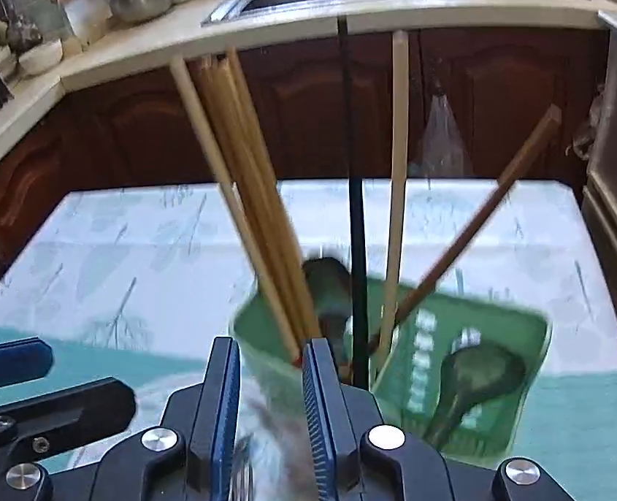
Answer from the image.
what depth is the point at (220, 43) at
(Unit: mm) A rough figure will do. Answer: 740 mm.
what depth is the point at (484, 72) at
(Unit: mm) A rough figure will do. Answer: 735 mm.
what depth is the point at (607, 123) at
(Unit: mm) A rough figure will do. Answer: 685 mm.
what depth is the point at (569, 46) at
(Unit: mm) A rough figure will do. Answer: 669 mm.
